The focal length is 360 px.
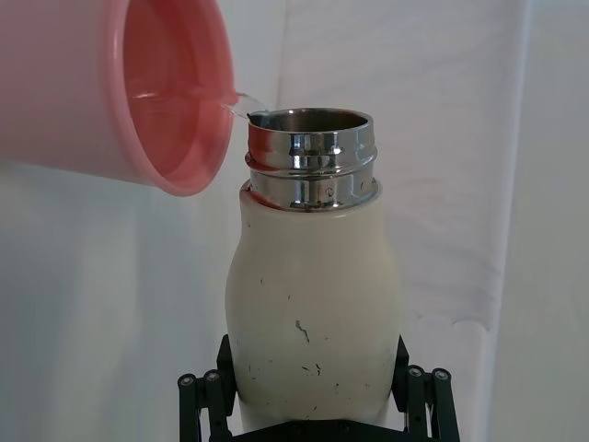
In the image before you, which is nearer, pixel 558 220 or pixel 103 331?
pixel 103 331

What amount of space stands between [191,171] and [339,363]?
82mm

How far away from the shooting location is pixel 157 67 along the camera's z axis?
0.135 meters

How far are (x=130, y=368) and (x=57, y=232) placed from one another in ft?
0.347

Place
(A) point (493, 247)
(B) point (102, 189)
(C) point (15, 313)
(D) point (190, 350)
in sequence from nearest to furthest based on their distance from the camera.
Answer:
(C) point (15, 313) < (B) point (102, 189) < (D) point (190, 350) < (A) point (493, 247)

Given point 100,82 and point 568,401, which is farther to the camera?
point 568,401

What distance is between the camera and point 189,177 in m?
0.122

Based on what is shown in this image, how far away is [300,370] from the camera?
122 mm

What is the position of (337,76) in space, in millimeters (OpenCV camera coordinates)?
(50, -189, 455)

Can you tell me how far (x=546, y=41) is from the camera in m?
0.435

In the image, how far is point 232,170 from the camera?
361mm

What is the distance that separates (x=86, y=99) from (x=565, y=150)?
0.520 meters

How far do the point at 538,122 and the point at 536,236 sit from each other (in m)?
0.140

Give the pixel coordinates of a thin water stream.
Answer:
[242, 105]

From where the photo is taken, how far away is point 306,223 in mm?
106

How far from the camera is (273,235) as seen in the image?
0.110 metres

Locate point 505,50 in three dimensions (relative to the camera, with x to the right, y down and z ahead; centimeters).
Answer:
(23.8, -20.2, 41.0)

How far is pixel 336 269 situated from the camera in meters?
0.111
